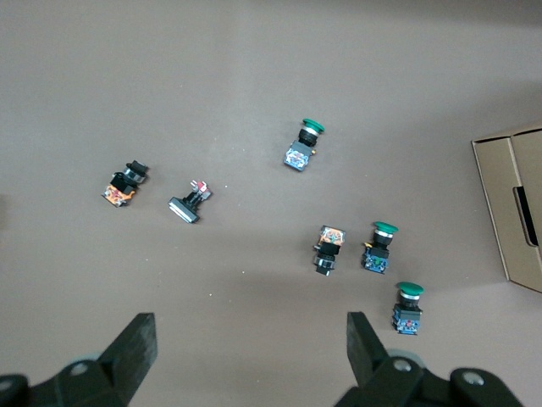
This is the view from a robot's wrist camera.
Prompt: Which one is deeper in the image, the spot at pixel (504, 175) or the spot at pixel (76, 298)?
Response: The spot at pixel (76, 298)

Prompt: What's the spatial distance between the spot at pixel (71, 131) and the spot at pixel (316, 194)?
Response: Approximately 419 millimeters

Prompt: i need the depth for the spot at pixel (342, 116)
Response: Approximately 535 millimeters

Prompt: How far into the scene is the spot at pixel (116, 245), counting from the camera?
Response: Approximately 548 millimeters

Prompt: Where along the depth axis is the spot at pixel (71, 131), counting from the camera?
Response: Approximately 540 millimeters

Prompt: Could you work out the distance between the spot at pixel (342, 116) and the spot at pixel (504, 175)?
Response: Approximately 255 millimeters

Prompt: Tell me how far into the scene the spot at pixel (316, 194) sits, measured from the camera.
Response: Approximately 541 millimeters

